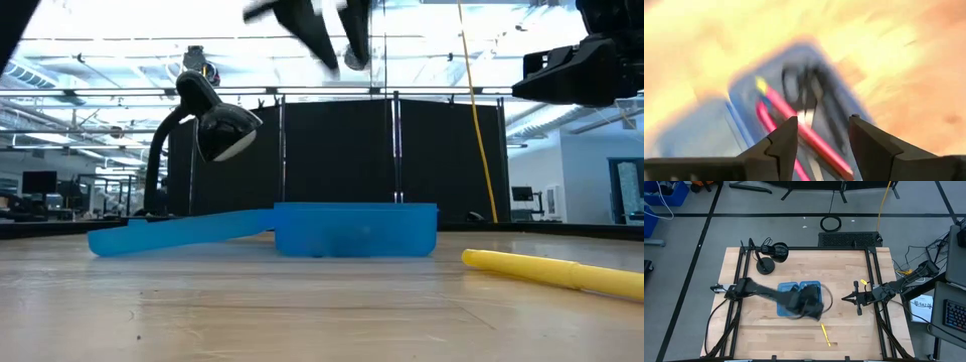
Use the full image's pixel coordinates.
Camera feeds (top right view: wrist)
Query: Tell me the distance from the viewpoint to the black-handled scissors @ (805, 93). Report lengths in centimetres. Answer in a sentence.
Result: The camera is separated from the black-handled scissors @ (805, 93) by 22.9 cm.
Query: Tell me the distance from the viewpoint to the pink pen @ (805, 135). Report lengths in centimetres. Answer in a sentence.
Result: The camera is separated from the pink pen @ (805, 135) by 21.6 cm.
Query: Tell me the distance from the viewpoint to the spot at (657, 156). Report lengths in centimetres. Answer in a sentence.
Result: The camera is separated from the spot at (657, 156) by 22.8 cm.
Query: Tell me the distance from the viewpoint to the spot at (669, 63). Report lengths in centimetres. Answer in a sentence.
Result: The camera is separated from the spot at (669, 63) by 25.5 cm.
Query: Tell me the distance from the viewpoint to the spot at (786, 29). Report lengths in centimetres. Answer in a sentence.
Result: The camera is separated from the spot at (786, 29) by 25.9 cm.
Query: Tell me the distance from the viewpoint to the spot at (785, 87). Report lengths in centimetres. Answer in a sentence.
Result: The camera is separated from the spot at (785, 87) by 23.1 cm.
